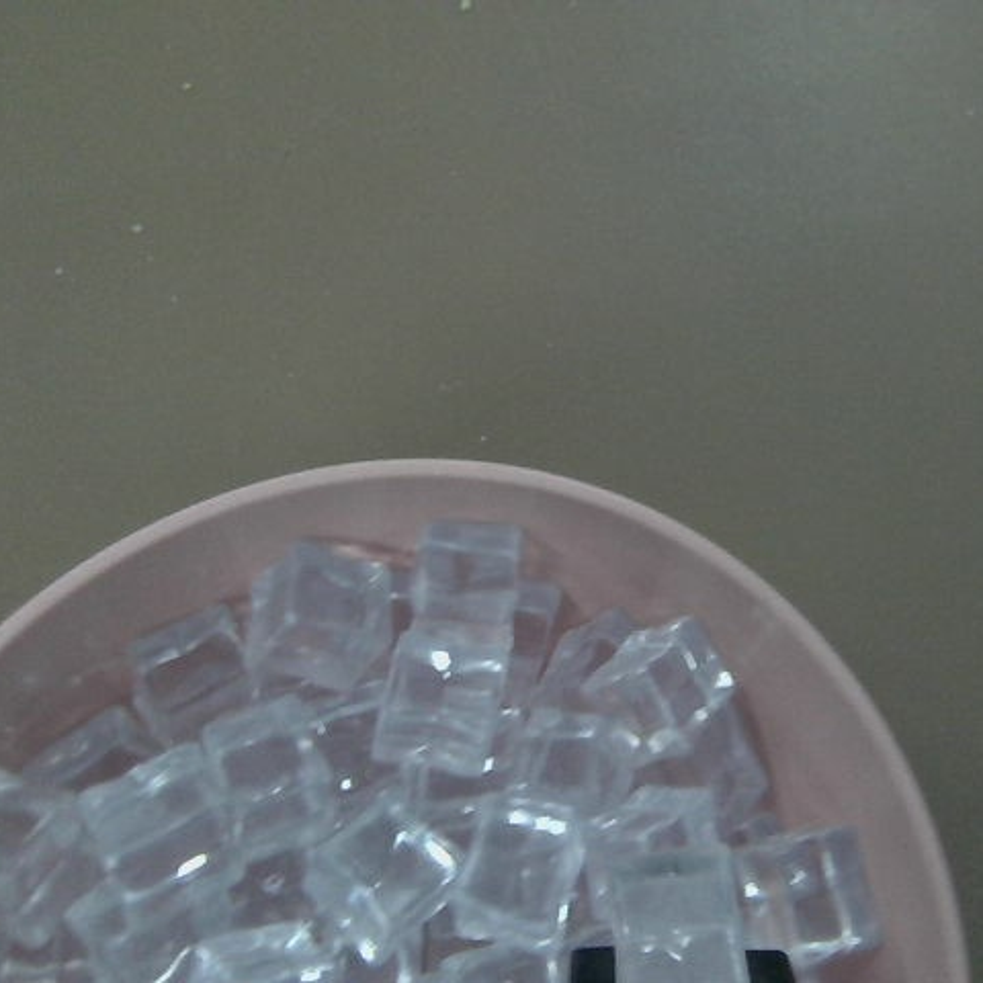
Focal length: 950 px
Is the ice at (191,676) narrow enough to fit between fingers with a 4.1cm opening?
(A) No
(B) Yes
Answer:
B
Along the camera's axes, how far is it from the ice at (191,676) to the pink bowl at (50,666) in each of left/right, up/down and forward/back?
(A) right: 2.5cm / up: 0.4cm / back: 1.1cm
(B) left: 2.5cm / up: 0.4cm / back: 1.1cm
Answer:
B
